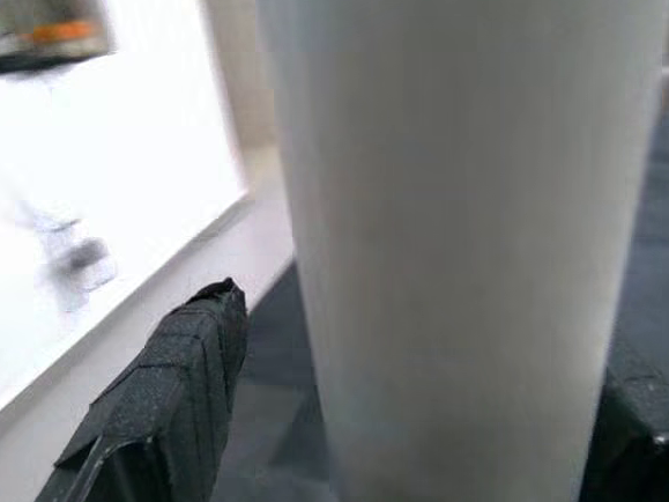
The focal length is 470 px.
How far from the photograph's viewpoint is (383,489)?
2.69 inches

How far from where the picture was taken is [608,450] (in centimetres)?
6.5

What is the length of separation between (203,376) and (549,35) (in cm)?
6.4

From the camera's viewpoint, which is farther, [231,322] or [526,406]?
[231,322]

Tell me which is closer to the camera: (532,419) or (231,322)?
(532,419)

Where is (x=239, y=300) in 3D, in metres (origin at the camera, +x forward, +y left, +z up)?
(0.101, 0.021, -0.011)

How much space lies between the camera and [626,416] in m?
0.06

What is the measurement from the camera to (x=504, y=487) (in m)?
0.06

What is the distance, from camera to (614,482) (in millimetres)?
64

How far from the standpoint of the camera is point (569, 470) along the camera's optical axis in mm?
66

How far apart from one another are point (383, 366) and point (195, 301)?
0.05 meters

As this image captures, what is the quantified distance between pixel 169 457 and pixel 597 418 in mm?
59

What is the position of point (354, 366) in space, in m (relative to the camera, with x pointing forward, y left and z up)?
(0.061, -0.002, -0.015)

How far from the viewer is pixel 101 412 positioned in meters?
0.06

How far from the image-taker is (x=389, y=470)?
0.07m

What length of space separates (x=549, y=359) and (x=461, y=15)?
0.128 ft

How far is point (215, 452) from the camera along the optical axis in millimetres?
75

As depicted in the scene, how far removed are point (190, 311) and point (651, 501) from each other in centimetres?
7.6

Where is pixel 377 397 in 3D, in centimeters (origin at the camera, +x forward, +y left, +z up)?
(6.1, -0.5, -1.9)

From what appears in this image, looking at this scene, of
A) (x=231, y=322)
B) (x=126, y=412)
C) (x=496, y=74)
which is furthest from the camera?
(x=231, y=322)

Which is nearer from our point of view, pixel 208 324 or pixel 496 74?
pixel 496 74

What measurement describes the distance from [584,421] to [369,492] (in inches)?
1.28

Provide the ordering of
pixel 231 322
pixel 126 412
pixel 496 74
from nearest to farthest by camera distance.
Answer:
pixel 496 74 < pixel 126 412 < pixel 231 322
